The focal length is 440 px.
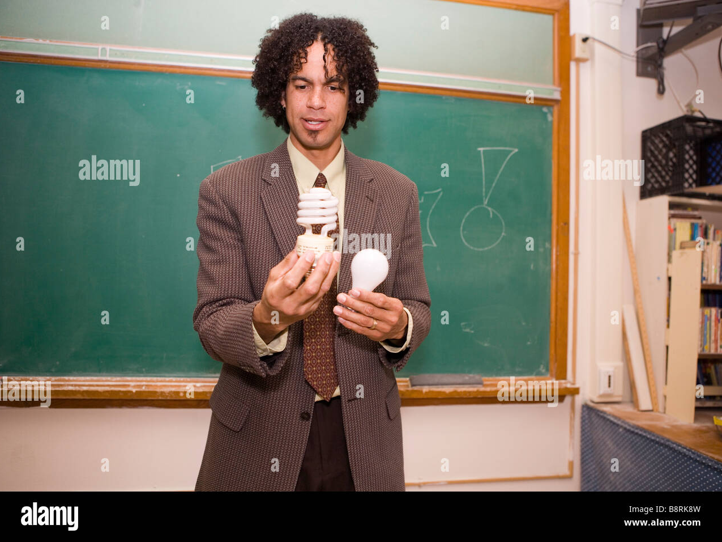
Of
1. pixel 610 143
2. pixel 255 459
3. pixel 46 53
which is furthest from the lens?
pixel 610 143

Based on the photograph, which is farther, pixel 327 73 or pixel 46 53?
pixel 46 53

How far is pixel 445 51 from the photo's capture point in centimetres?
236

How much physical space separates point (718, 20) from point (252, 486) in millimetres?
3124

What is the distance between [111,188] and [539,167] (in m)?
2.25

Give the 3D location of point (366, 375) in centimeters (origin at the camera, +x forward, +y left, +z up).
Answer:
(124, -2, -30)

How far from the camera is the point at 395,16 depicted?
231 centimetres

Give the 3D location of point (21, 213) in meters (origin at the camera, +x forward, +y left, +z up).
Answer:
(2.09, 1.62, 0.27)

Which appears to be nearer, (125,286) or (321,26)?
(321,26)

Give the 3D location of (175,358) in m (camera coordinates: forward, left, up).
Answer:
(2.19, 0.93, -0.44)

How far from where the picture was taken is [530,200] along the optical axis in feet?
8.09

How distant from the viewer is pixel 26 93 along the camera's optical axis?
2087 mm

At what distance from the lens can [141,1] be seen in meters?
2.13

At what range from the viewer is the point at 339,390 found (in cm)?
122

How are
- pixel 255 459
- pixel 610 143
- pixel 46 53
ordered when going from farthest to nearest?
1. pixel 610 143
2. pixel 46 53
3. pixel 255 459

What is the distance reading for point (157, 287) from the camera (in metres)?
2.18

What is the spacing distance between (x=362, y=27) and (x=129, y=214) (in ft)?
4.70

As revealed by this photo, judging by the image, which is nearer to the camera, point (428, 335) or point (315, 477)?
point (315, 477)

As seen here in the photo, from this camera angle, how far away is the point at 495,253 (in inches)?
95.9

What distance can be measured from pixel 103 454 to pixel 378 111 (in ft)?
7.23

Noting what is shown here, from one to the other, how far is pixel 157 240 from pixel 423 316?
1515 mm

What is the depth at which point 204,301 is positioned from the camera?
1.16m

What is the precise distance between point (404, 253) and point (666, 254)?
72.3 inches
